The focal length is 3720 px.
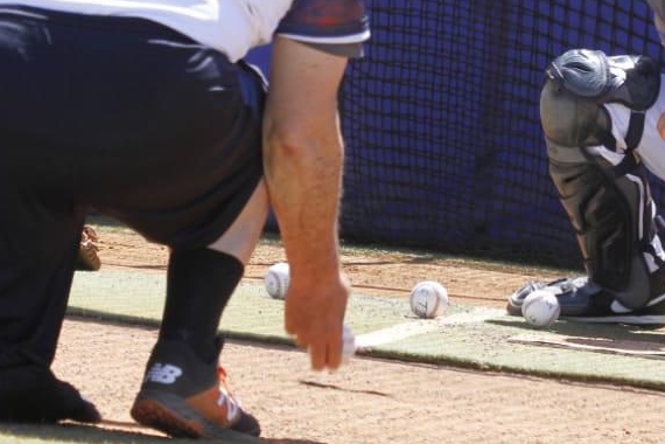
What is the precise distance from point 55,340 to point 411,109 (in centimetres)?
938

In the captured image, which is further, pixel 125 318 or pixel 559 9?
pixel 559 9

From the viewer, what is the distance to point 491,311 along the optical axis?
12176 millimetres

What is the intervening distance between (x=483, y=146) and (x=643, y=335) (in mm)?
4814

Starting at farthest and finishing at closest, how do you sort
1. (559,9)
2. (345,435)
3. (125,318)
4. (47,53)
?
(559,9), (125,318), (345,435), (47,53)

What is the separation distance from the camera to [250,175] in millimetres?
6738

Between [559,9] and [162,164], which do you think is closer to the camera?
[162,164]

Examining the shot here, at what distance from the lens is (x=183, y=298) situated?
271 inches

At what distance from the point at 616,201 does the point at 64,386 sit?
15.4 feet

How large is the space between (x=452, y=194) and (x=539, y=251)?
457 mm

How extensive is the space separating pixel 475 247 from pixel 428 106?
0.66 meters

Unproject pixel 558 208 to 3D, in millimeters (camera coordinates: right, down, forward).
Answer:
(976, -58, 16062)

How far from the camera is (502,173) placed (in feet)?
52.9

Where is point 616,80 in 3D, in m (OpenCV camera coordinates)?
(0.84, -0.42, 11.02)

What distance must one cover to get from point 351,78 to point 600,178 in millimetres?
5080

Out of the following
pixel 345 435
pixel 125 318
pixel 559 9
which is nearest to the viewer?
pixel 345 435

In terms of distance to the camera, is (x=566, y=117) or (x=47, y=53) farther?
(x=566, y=117)

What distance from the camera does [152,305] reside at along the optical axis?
36.4 feet

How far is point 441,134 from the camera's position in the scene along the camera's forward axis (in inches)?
635

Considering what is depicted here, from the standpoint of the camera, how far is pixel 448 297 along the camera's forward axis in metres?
12.9

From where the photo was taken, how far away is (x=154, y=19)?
6.29 meters

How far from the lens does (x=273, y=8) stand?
651cm

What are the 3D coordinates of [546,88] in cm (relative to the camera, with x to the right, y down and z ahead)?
(65, -41, 1134)
